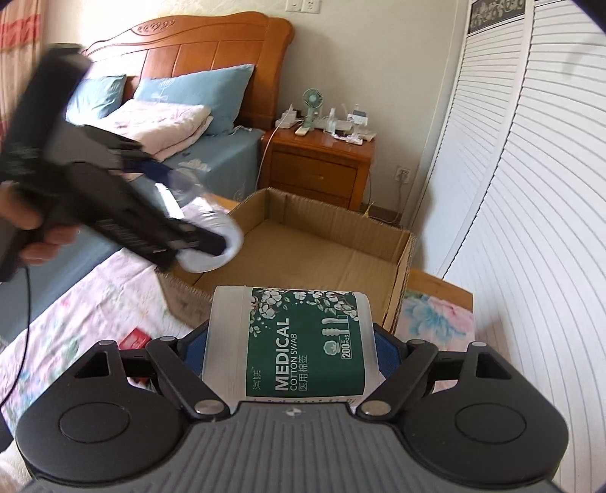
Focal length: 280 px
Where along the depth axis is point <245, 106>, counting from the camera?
I'd say 122.1 cm.
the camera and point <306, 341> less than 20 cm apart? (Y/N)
Y.
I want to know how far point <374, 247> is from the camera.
About 43.2 cm.
